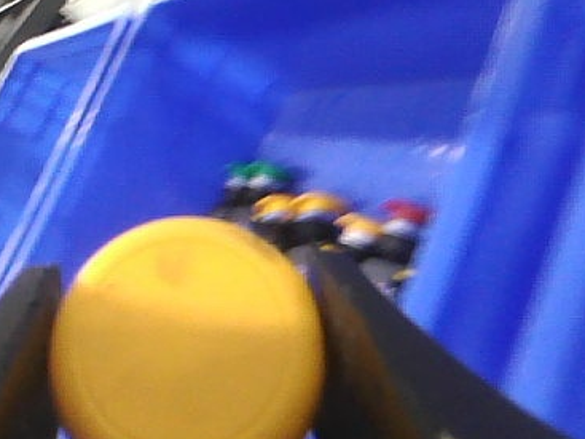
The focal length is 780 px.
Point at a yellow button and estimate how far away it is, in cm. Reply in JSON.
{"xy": [185, 359], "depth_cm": 10.4}
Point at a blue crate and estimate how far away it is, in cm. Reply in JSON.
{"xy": [26, 125], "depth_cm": 109.0}
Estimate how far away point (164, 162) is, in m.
0.681
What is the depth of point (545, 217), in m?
0.263
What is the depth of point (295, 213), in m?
0.570
